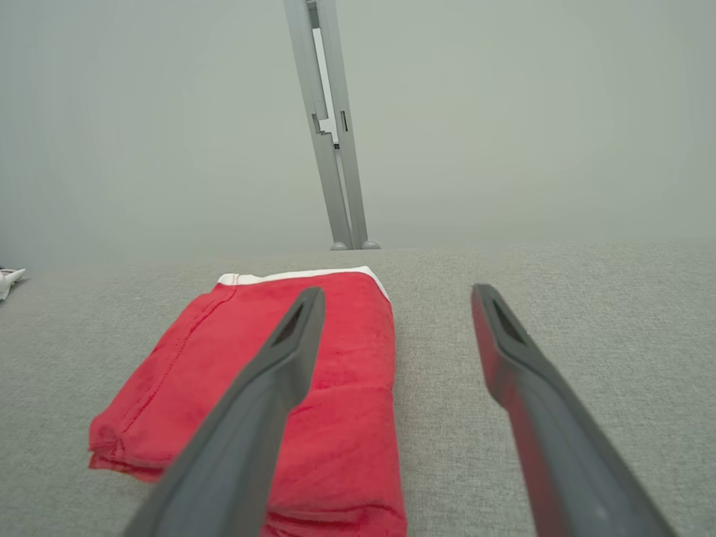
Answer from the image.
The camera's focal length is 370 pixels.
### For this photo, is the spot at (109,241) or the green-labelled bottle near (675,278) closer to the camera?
not found

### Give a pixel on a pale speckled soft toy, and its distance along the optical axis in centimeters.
no pale speckled soft toy in this image

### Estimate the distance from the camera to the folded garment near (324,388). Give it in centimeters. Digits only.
20.6

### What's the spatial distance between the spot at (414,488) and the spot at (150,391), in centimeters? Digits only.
15.6

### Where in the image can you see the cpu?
no cpu in this image

